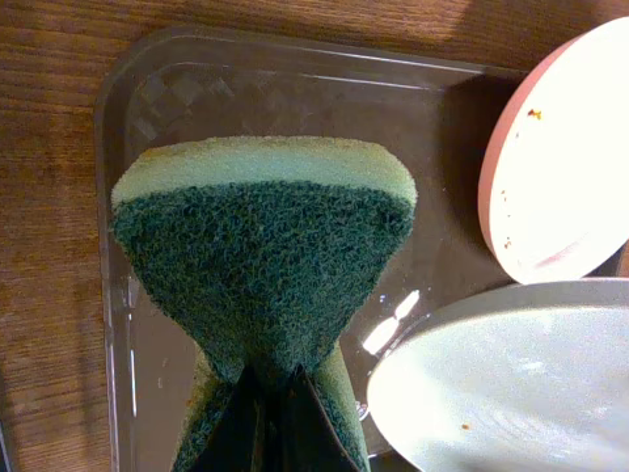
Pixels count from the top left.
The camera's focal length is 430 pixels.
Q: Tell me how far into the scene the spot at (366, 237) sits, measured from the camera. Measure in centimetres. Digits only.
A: 7.6
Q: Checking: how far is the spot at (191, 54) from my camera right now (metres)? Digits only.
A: 0.205
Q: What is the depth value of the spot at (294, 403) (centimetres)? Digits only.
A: 7.4
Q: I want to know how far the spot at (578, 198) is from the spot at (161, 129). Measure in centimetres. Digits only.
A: 32.1
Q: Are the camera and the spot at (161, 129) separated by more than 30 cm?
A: No
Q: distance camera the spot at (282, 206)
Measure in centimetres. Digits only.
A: 6.9
